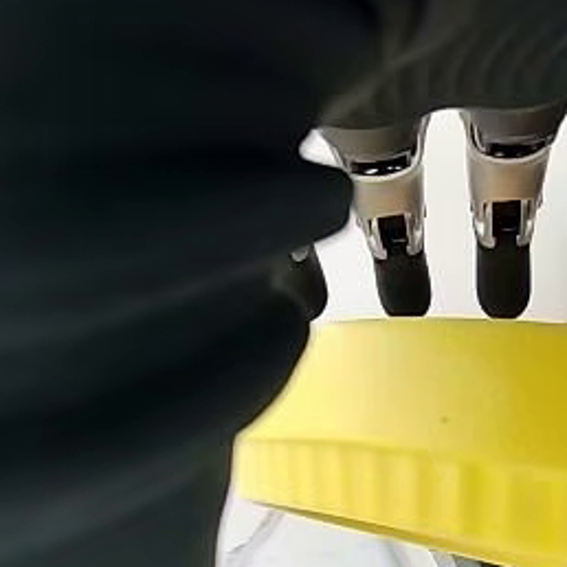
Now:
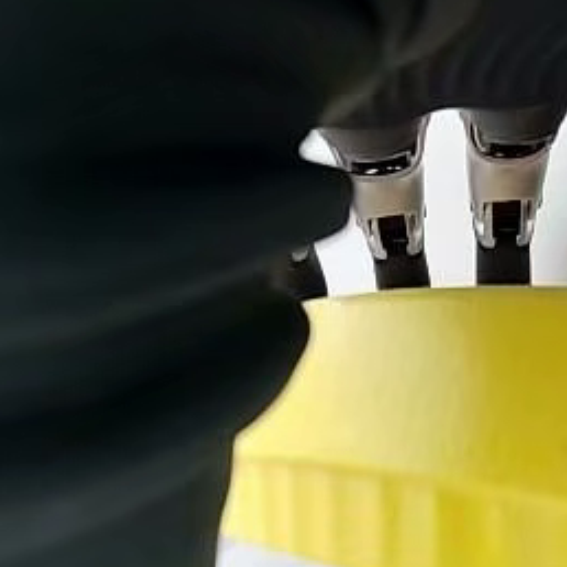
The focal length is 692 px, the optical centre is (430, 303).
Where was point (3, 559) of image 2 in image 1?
on the gripper
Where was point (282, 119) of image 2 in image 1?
on the gripper
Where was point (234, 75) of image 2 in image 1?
on the gripper
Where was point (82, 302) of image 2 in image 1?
on the gripper
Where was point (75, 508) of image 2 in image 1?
on the gripper
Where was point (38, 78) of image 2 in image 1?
on the gripper
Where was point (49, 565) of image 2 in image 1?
on the gripper
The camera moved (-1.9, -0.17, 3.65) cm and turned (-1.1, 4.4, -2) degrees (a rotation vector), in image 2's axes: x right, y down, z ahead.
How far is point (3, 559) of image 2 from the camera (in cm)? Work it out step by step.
In image 1: it moves with the camera, so can't triangulate
Estimated depth ≈ 6.0 cm
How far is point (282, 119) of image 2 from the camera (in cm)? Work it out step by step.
In image 1: it moves with the camera, so can't triangulate
Estimated depth ≈ 6.2 cm
